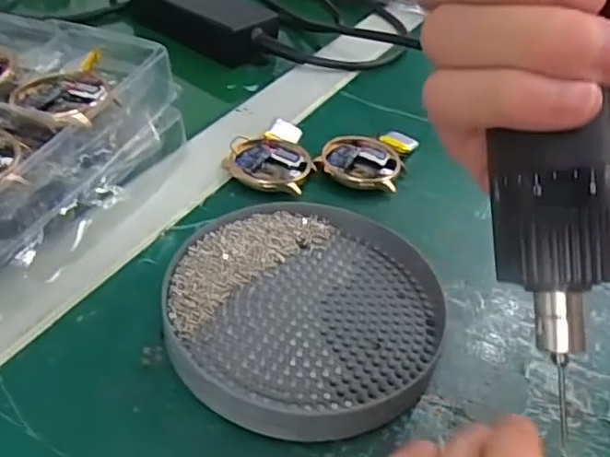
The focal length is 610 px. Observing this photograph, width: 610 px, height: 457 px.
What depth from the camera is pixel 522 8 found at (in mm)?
151

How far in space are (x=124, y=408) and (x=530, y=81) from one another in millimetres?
173

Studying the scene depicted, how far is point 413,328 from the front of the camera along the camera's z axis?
0.25 metres

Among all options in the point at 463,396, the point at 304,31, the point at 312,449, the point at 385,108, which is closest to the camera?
the point at 312,449

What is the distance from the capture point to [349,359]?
0.24 m

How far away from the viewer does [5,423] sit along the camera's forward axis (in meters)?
0.21

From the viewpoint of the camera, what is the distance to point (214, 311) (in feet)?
0.81

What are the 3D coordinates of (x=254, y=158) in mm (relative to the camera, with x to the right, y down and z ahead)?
(-28, -39, 340)

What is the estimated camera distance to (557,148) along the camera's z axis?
15.7 centimetres

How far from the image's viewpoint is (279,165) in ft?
1.12

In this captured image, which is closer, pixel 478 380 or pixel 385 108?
pixel 478 380

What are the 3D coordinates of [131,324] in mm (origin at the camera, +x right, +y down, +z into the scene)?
(-71, 39, 249)

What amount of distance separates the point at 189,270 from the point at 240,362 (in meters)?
0.05

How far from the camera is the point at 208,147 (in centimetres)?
35.0

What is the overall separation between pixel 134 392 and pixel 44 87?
0.16m

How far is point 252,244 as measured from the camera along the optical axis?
27.5 centimetres

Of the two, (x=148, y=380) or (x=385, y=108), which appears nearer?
(x=148, y=380)

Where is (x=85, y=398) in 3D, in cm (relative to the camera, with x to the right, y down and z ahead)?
(-8.0, 6.2, 22.2)

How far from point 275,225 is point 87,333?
9.5 centimetres

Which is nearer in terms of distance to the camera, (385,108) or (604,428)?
(604,428)

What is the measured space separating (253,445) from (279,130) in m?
0.20

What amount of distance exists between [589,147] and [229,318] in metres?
0.15

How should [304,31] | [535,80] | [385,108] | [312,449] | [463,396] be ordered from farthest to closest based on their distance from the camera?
[304,31]
[385,108]
[463,396]
[312,449]
[535,80]
